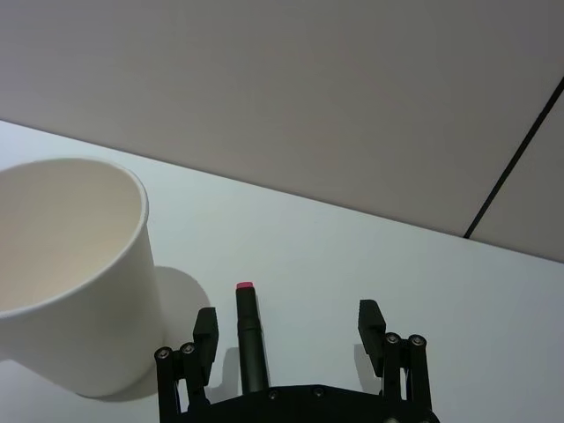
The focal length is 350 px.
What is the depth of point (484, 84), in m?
0.216
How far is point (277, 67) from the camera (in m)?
0.258
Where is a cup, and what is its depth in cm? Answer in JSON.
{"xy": [71, 265], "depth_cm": 20.1}
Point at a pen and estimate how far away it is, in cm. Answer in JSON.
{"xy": [250, 339], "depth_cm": 21.6}
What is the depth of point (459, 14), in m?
0.196
